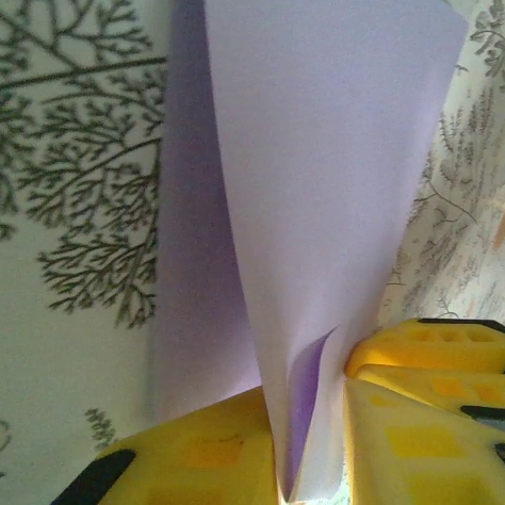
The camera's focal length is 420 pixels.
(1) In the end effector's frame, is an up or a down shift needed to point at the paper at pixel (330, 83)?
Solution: Up
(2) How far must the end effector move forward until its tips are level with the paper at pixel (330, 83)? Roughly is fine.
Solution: Roughly 3 cm
